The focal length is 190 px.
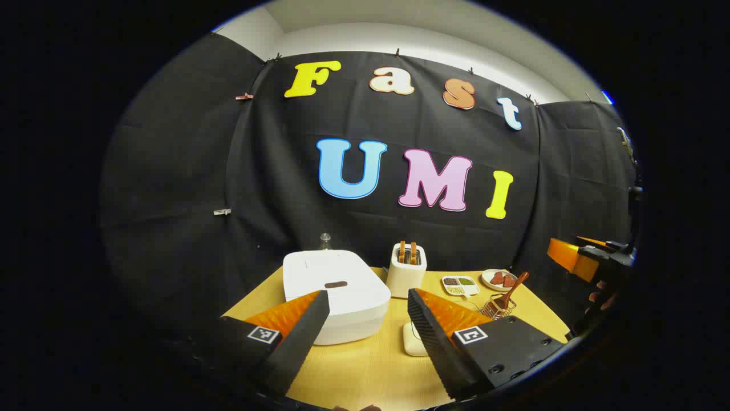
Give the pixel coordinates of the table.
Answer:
(365,371)

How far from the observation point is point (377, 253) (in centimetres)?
83.4

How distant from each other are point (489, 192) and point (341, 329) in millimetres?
874

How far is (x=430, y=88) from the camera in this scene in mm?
703

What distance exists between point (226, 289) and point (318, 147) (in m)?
1.004

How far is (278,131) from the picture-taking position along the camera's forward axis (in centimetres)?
76.0

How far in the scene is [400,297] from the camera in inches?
22.19

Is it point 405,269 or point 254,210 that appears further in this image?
point 254,210

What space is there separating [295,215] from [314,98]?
680mm

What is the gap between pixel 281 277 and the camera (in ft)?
1.996

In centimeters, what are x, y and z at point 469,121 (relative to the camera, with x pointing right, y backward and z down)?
(52.1, -71.1, -50.1)

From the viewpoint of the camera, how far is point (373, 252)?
0.834m

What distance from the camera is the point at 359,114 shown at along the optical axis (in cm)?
75.7

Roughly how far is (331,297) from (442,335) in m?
0.276

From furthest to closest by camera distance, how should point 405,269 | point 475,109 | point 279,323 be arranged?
1. point 475,109
2. point 405,269
3. point 279,323

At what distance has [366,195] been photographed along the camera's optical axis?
2.644 feet

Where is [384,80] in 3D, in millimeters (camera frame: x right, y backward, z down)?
(96, -717, -761)

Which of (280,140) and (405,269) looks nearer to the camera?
(405,269)
